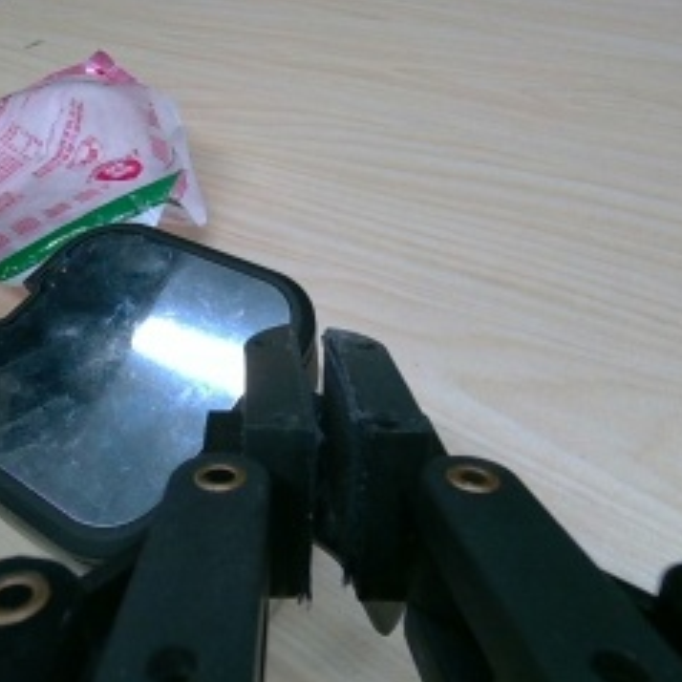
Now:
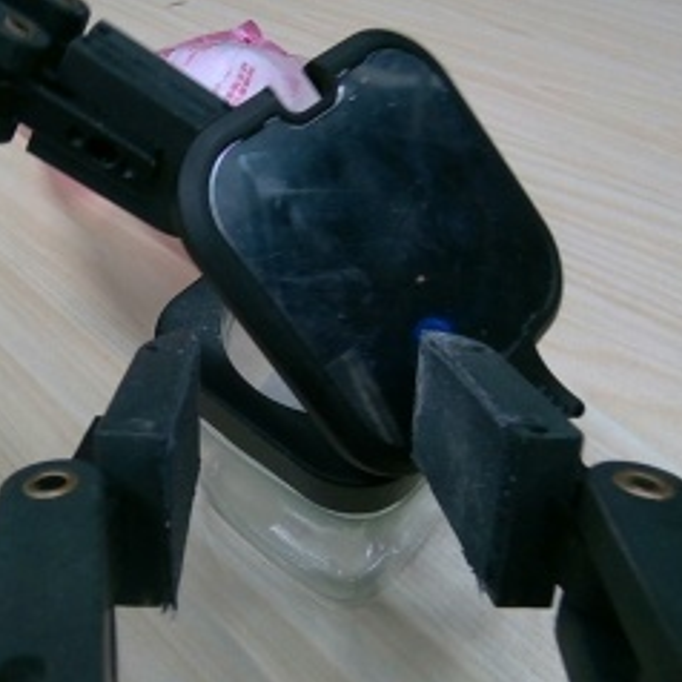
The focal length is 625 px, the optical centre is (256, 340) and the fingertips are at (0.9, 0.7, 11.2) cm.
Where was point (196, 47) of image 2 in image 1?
[31, 90]
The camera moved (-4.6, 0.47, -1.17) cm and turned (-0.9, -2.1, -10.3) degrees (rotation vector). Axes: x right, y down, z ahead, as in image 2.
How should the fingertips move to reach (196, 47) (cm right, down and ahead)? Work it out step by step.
In image 1: (31, 90)
Lens distortion: small
Corrected for the turn = (31, 90) rotated by (0.9, 2.1, 10.3) degrees = (104, 47)
Disparity in x = 104 - 196 = -92 px
Pixels from centre = 104 - 256 = -152 px
Depth = (focal length * move right - pixels from centre * move ahead) / disparity = (625 * (-4.6) - (-152) * (-1.17)) / (-92) = (-2875 - 177.84) / (-92) = -3052.84 / (-92) = 33.2 cm
Right of the camera = (x - centre x) * depth / focal length = (196 - 256) * 33.2 / 625 = -3.2 cm
Down from the camera = (y - centre y) * depth / focal length = (47 - 340) * 33.2 / 625 = -15.6 cm
From the fingertips = (right, down, depth) - fingertips = (-3.2, -15.6, 33.2) - (0.9, 0.7, 11.2) = (-4.1, -16.3, 22.0) cm
Between the fingers? no
